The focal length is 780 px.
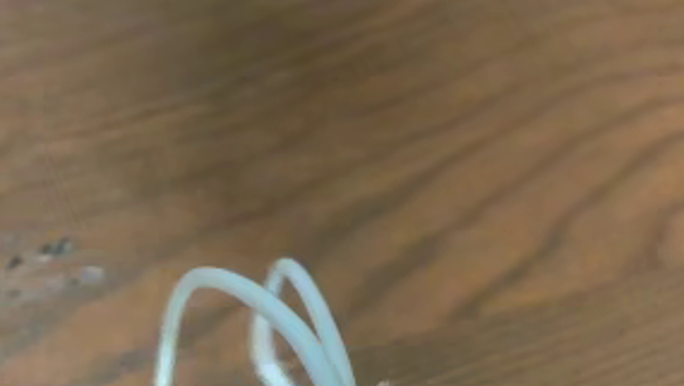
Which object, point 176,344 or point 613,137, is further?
point 613,137

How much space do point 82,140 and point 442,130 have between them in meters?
0.118

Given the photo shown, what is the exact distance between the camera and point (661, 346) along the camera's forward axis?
0.265 m

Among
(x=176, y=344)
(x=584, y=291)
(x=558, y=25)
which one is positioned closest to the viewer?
(x=176, y=344)

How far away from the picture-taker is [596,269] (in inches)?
10.50

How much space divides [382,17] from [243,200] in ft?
0.267

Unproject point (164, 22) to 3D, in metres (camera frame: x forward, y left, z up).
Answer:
(0.258, 0.059, 0.056)

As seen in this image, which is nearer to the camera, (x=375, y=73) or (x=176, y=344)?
(x=176, y=344)

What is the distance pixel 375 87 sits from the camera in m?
0.266

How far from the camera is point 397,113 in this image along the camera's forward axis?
0.871 ft

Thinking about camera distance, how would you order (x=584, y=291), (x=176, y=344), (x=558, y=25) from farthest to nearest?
(x=558, y=25) > (x=584, y=291) > (x=176, y=344)

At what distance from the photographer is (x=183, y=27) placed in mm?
259

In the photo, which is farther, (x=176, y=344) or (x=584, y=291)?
(x=584, y=291)

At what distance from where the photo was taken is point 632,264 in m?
0.270

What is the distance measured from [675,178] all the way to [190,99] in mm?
173

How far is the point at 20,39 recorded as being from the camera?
0.248 meters

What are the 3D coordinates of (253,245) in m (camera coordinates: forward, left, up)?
(0.247, 0.028, -0.017)

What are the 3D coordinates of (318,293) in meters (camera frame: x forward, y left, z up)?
(0.247, 0.008, -0.032)

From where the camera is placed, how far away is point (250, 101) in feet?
0.843

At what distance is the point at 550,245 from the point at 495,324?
3.4 cm

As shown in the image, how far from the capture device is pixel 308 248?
250mm

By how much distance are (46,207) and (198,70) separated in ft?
0.212

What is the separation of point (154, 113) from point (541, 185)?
13.3 centimetres
